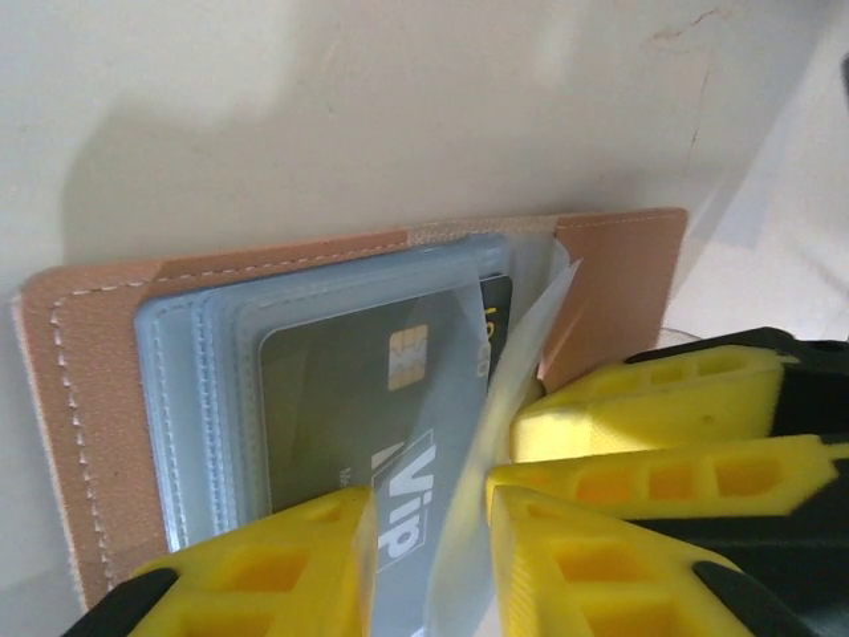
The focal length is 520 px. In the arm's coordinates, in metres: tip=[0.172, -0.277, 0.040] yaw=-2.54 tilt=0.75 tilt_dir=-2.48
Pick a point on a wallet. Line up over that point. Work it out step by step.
Wallet: pixel (86, 319)
Going straight down, the gripper lands at: (391, 478)
Gap right in the image ≈ -0.040 m
Gap up in the image ≈ 0.044 m
Image right, in the arm's axes = (cos(yaw), sin(yaw)) = (cos(-2.54), sin(-2.54)) = (-0.824, -0.566)
Image up, in the arm's axes = (-sin(yaw), cos(yaw)) = (0.566, -0.824)
Move = gap right * image right + gap up * image up = -0.040 * (-0.824, -0.566) + 0.044 * (0.566, -0.824) = (0.058, -0.014) m
Goal = tip + move = (0.172, -0.277) + (0.058, -0.014) = (0.230, -0.291) m
Length of the move = sqrt(0.058^2 + (-0.014)^2) = 0.060 m
Already lined up (within 0.02 m)? 0.060 >= 0.02, so no
